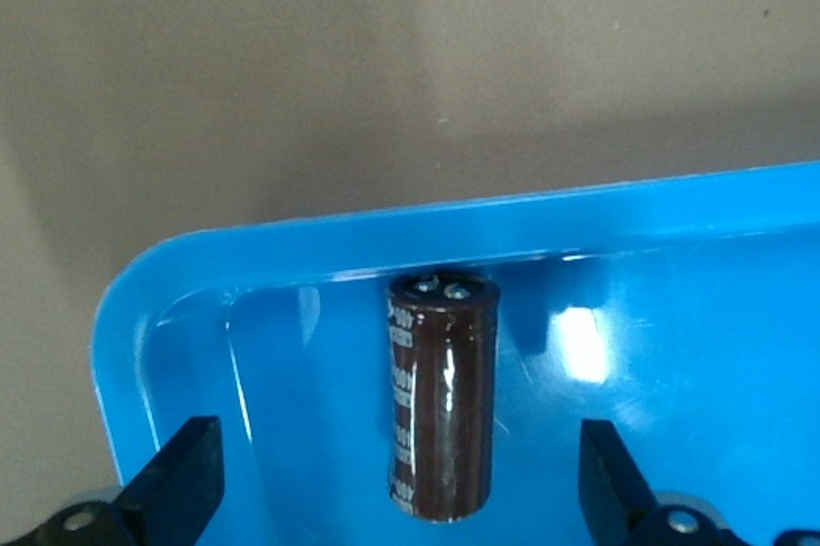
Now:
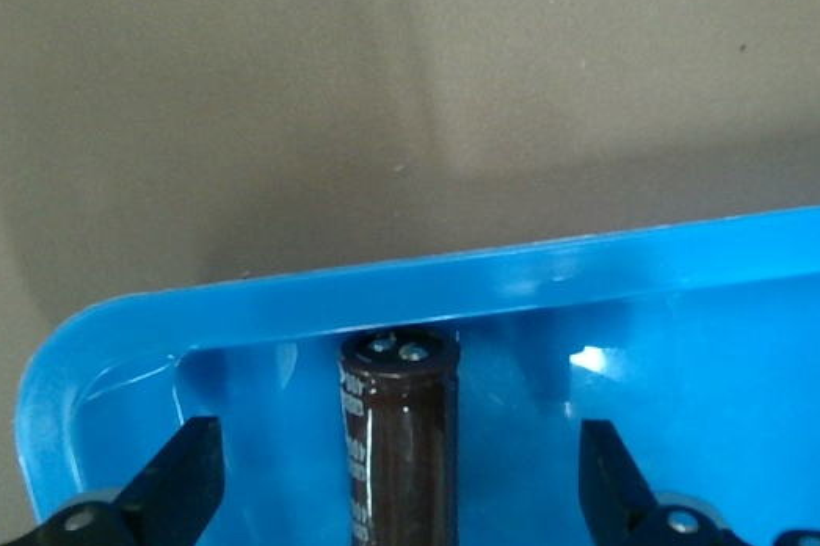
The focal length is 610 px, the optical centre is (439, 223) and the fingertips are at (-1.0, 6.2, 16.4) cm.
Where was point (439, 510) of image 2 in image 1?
[477, 437]
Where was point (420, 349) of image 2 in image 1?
[463, 289]
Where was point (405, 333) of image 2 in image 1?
[446, 276]
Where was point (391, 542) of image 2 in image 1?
[433, 465]
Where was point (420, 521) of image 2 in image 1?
[460, 447]
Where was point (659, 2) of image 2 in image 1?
out of view
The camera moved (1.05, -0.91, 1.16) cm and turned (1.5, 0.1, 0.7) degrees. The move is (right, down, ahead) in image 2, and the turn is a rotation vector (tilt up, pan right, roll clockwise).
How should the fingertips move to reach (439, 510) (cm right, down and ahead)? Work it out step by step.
In image 1: (477, 437)
Lens distortion: small
Without the rotation = (477, 437) rotated by (-1.5, -0.1, -0.7) degrees = (479, 455)
Disparity in y = 455 - 510 = -55 px
Pixels from centre = 455 - 223 = 232 px
Depth = (focal length × move down - pixels from centre × move ahead) / disparity = (610 × (-0.91) - 232 × 1.16) / (-55) = (-555.1 - 269.12) / (-55) = -824.22 / (-55) = 15.0 cm
Right of the camera = (x - centre x) × depth / focal length = (439 - 439) × 15.0 / 610 = 0.0 cm
Down from the camera = (y - centre y) × depth / focal length = (510 - 223) × 15.0 / 610 = 7.1 cm
From the fingertips = (right, down, depth) - fingertips = (0.0, 7.1, 15.0) - (-1.0, 6.2, 16.4) = (1.0, 0.9, -1.4) cm
Is that point where the fingertips would close? yes
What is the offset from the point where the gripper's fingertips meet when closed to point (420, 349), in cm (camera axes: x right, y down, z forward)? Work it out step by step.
In image 1: (463, 289)
Lens distortion: small
Without the rotation = (463, 289) rotated by (-1.5, -0.1, -0.7) degrees = (463, 305)
Disparity in y = 305 - 349 = -44 px
Pixels from centre = 305 - 223 = 82 px
Depth = (focal length × move down - pixels from centre × move ahead) / disparity = (610 × (-0.91) - 82 × 1.16) / (-44) = (-555.1 - 95.12) / (-44) = -650.22 / (-44) = 14.8 cm
Right of the camera = (x - centre x) × depth / focal length = (420 - 439) × 14.8 / 610 = -0.5 cm
Down from the camera = (y - centre y) × depth / focal length = (349 - 223) × 14.8 / 610 = 3.1 cm
From the fingertips = (right, down, depth) - fingertips = (-0.5, 3.1, 14.8) - (-1.0, 6.2, 16.4) = (0.5, -3.1, -1.6) cm
Is that point where the fingertips would close? no
